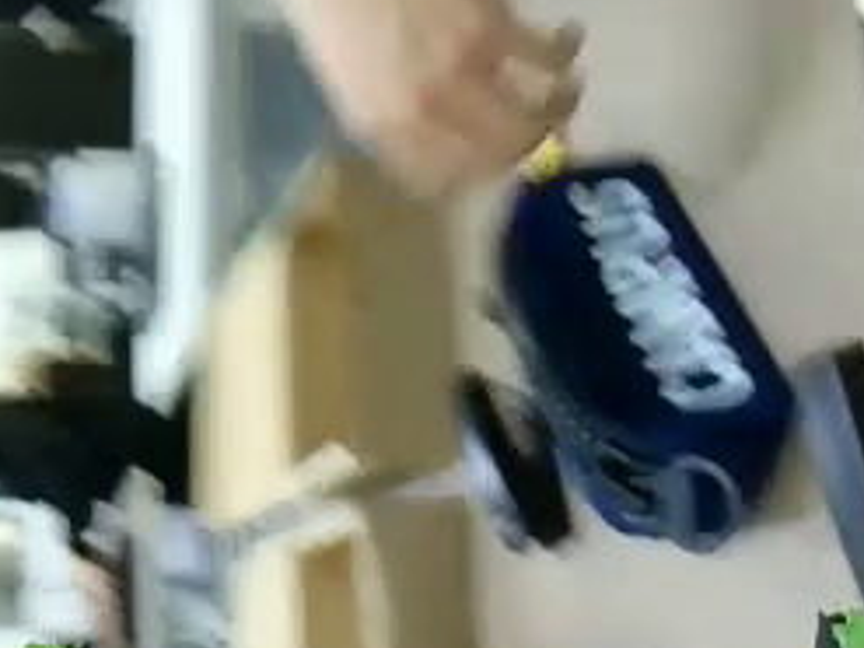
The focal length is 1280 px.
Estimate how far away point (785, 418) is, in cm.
53.2
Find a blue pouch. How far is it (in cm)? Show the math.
Position in the image: (652, 376)
Edges: (542, 412), (739, 298)
Size in the image = sqrt((739 - 542)^2 + (412 - 298)^2) = 228 px
Physical size ≈ 10.7 cm
Distance = focal length * physical size / size in the image = 1280 * 10.7 / 228 = 60.1 cm
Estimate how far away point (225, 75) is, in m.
2.20
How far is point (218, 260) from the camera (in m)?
2.08
